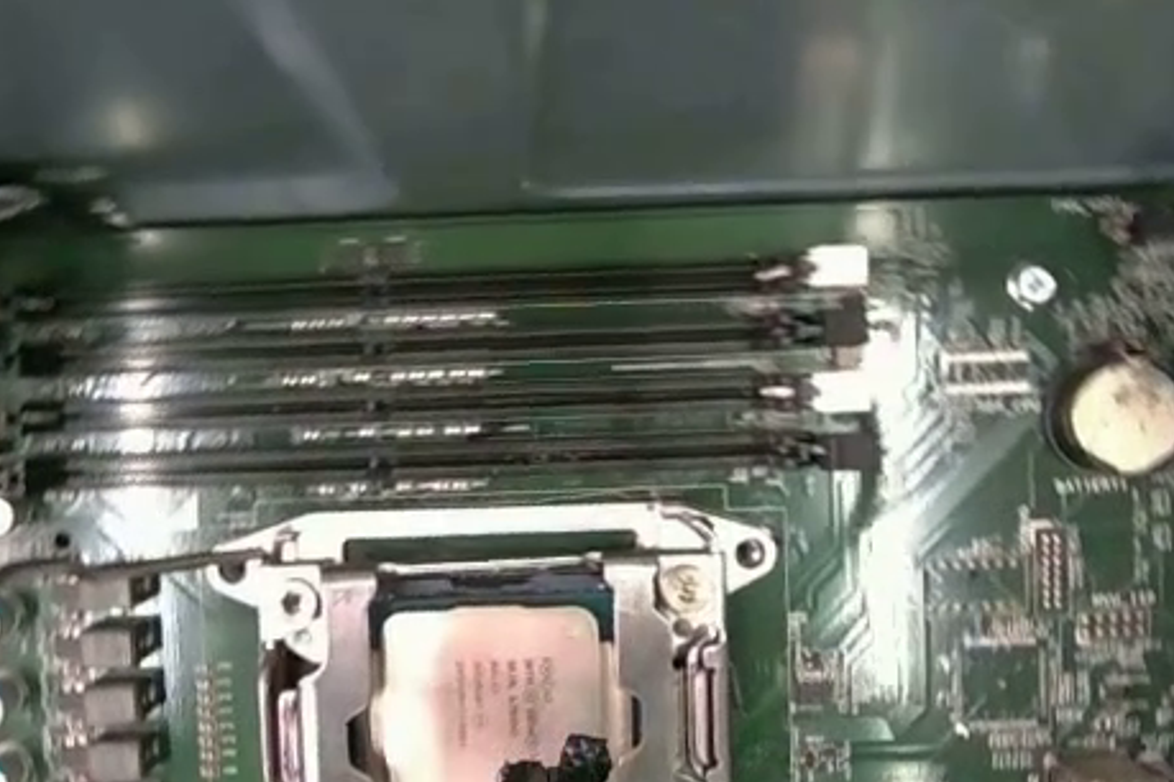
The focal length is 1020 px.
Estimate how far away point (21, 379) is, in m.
0.176
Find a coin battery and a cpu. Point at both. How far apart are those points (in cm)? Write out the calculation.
Coin battery: at (1121, 407), depth ~ 17.6 cm
Cpu: at (482, 696), depth ~ 17.8 cm
Offset across the image ~ 12.3 cm
Depth offset = 17.8 - 17.6 = 0.2 cm
Total distance = sqrt(offset across the image**2 + depth offset**2) = sqrt(12.3**2 + 0.2**2) = 12.3 cm
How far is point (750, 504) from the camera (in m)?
0.184
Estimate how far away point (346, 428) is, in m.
0.184
